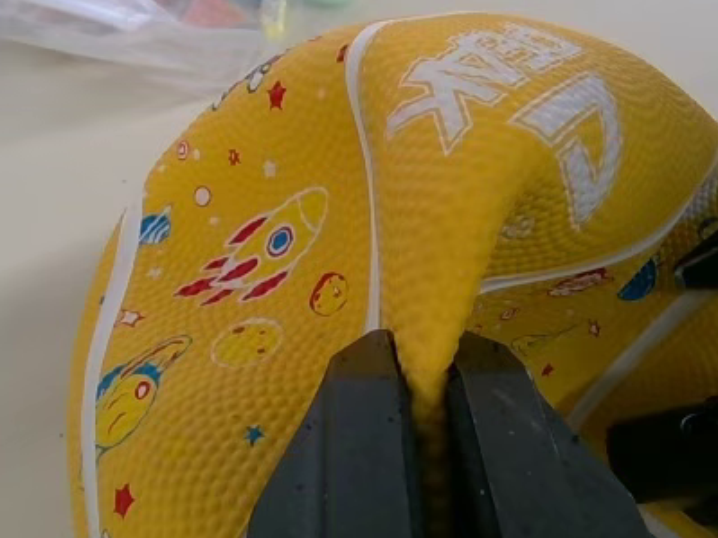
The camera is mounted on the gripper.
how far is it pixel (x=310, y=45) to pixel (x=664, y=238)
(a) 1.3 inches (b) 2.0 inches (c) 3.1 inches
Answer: (c) 3.1 inches
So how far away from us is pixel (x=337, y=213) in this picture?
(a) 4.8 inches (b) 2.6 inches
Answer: (a) 4.8 inches
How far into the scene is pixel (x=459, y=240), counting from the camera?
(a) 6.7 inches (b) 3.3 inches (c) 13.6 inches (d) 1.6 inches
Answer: (b) 3.3 inches
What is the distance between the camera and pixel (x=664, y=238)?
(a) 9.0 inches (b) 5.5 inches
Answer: (b) 5.5 inches
